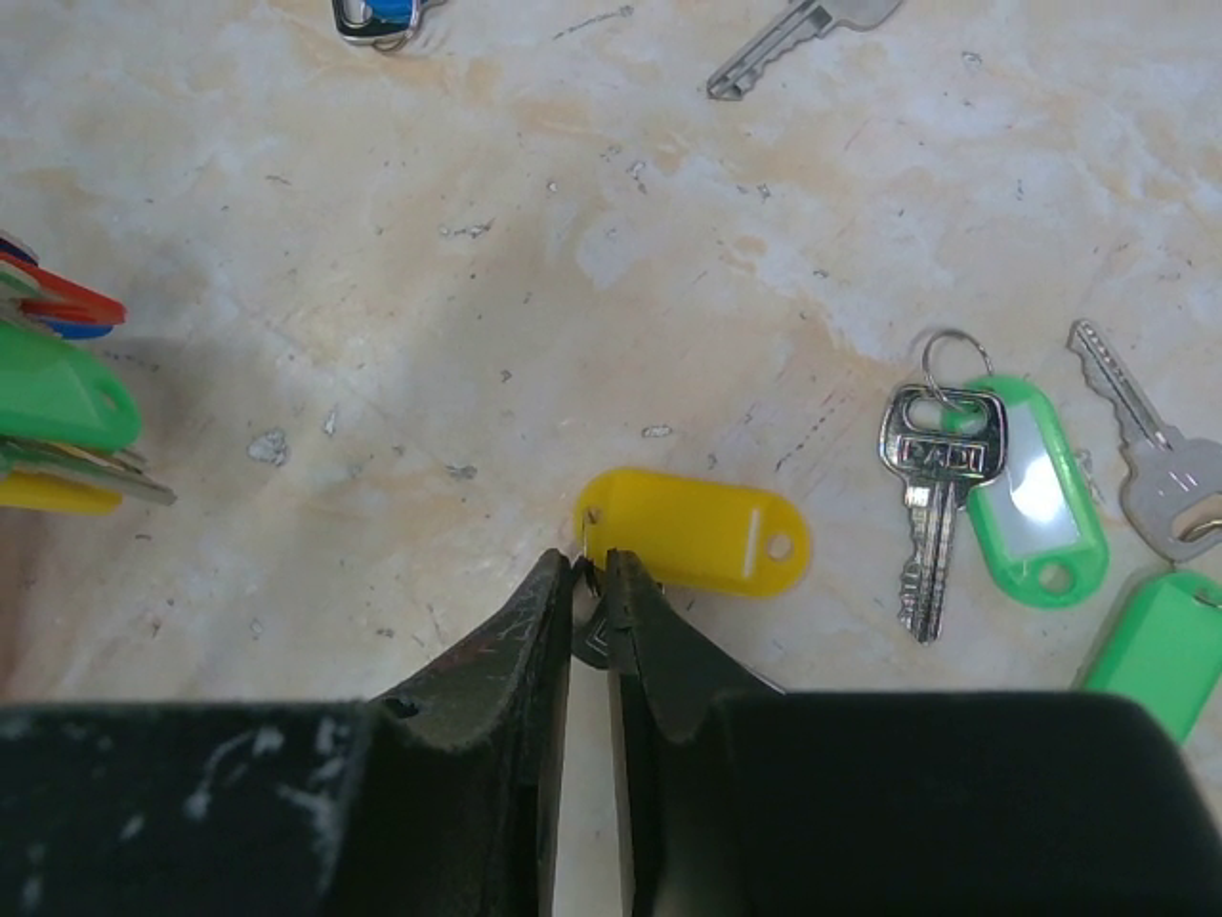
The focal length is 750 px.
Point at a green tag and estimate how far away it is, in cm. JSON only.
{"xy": [1037, 526], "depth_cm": 15.0}
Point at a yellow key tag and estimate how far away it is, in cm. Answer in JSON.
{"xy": [701, 533], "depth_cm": 15.5}
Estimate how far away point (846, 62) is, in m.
0.166
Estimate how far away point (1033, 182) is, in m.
0.162
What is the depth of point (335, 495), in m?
0.162
